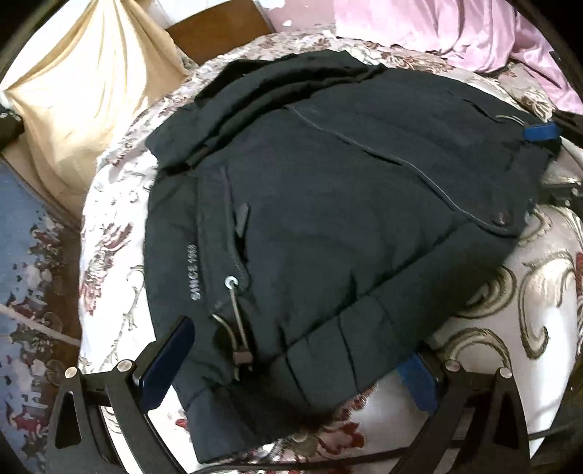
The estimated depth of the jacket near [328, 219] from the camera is 0.136 metres.
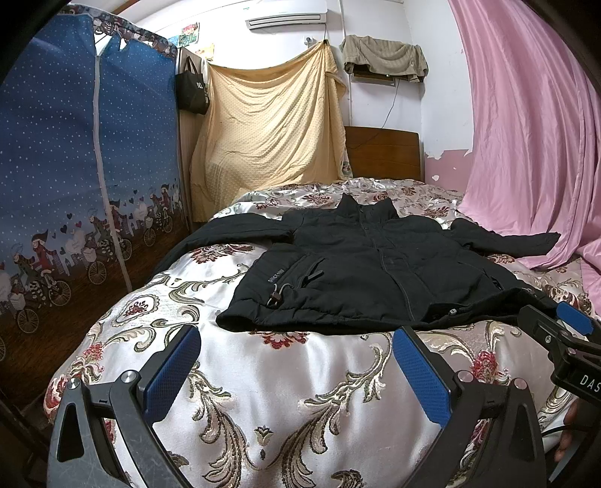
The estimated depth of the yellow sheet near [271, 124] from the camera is 1.533 metres.
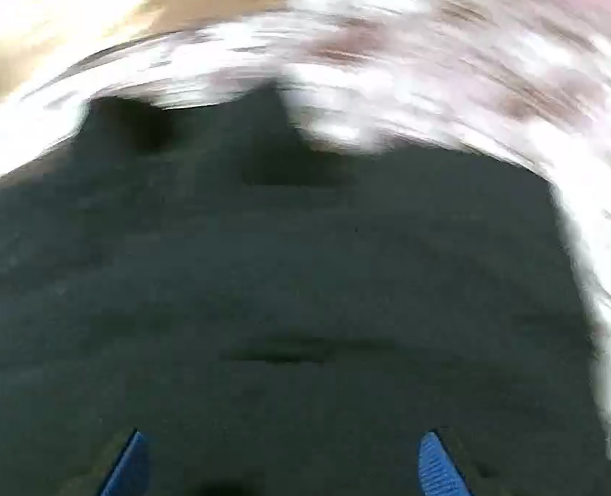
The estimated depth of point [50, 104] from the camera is 0.643 metres.
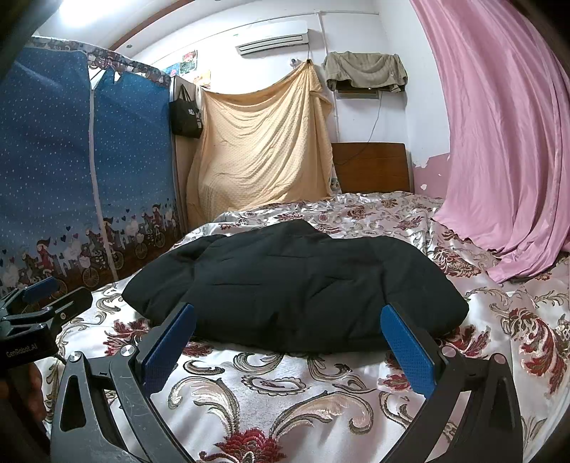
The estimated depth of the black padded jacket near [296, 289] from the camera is 0.278 metres.
